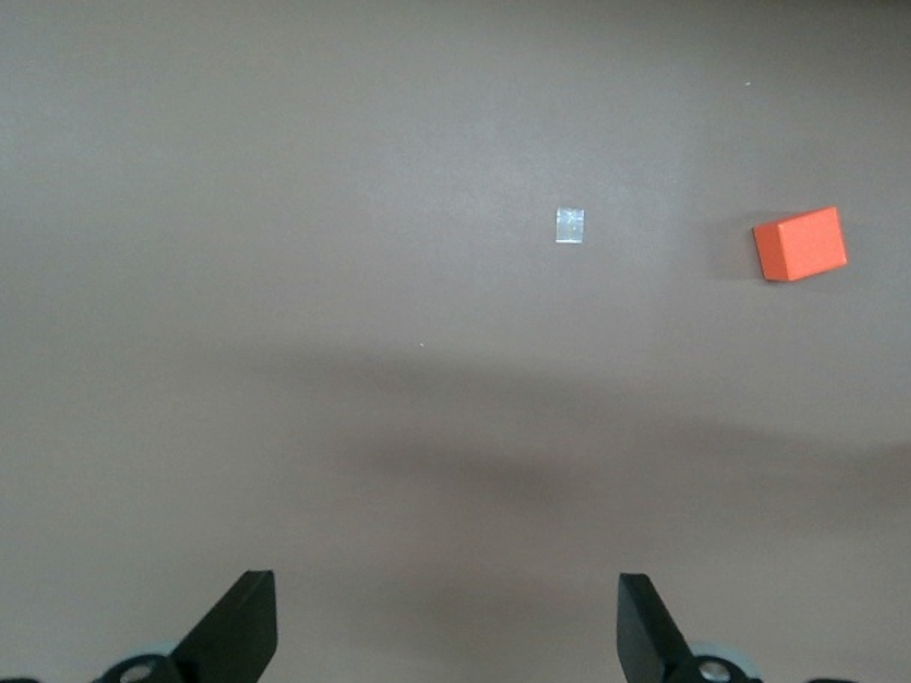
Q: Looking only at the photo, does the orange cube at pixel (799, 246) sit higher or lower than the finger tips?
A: The orange cube at pixel (799, 246) is higher in the photo.
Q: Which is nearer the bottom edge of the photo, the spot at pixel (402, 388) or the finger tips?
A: The finger tips are closer to the bottom edge than the spot at pixel (402, 388).
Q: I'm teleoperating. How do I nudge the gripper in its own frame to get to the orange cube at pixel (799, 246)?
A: Should be 10.5 inches to the right, 5.2 inches up and 12.7 inches forward.
